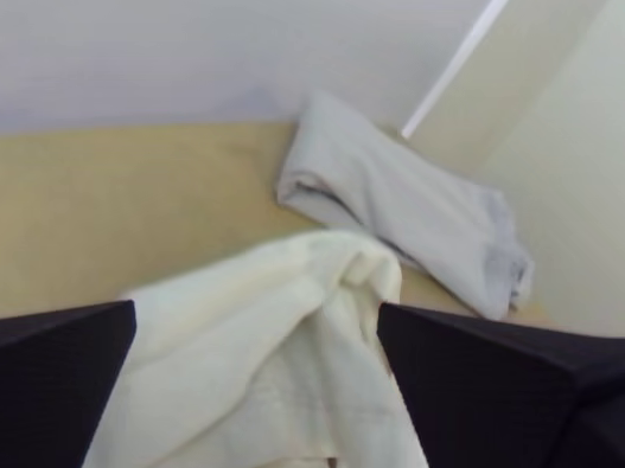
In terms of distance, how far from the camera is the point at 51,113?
1.089 feet

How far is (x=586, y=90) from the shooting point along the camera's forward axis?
4.094 feet

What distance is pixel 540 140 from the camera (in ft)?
4.73

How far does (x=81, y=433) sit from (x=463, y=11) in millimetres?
788

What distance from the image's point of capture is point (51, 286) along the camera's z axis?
0.20 meters

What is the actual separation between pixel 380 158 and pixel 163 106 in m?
0.25

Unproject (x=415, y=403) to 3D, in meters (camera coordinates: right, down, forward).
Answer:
(0.026, 0.040, 0.090)

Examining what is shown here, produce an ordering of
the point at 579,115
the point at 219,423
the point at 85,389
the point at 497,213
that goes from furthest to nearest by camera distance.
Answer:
1. the point at 579,115
2. the point at 497,213
3. the point at 219,423
4. the point at 85,389

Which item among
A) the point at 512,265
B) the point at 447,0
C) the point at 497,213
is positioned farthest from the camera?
the point at 447,0

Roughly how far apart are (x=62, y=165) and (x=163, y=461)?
215mm

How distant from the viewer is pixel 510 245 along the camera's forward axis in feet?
1.43

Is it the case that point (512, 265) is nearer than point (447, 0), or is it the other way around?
point (512, 265)

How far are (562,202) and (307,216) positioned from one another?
147.4 cm

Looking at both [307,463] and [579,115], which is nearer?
[307,463]

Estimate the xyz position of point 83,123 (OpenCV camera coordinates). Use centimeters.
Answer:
(-23.6, -11.4, 36.7)

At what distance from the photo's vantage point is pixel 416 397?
0.09m

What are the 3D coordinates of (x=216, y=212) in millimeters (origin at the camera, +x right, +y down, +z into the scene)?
(-72, -16, 303)

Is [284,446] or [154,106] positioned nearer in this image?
[284,446]

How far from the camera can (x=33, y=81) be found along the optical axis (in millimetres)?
293

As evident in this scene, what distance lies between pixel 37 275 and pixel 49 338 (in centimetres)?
17.5

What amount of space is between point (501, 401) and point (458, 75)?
847 millimetres

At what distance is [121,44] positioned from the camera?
12.93 inches

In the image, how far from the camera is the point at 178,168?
31.3cm
